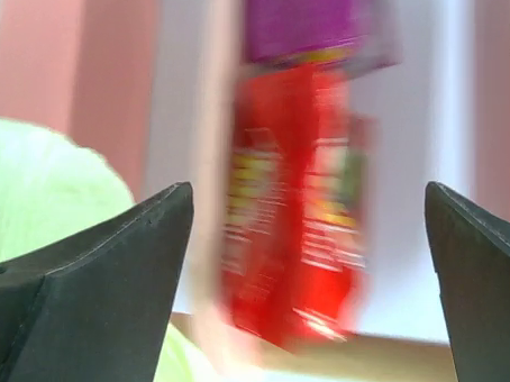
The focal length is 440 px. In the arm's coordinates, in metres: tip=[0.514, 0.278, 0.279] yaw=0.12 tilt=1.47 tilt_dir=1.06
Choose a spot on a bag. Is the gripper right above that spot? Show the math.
Bag: at (19, 188)
Spot straight below the gripper: (19, 188)
Offset right in the image ≈ 0.001 m
Offset up in the image ≈ 0.000 m
Image right, in the arm's axes = (cos(yaw), sin(yaw)) = (cos(0.12), sin(0.12)) = (0.993, 0.120)
Image up, in the arm's axes = (-sin(yaw), cos(yaw)) = (-0.120, 0.993)
Move = offset right * image right + offset up * image up = 0.001 * (0.993, 0.120) + 0.000 * (-0.120, 0.993) = (0.001, 0.000) m
New position = tip + move = (0.514, 0.278) + (0.001, 0.000) = (0.515, 0.278) m
Length of the move = sqrt(0.001^2 + 0.000^2) = 0.001 m
Lined up (within 0.02 m)? 0.001 < 0.02, so yes
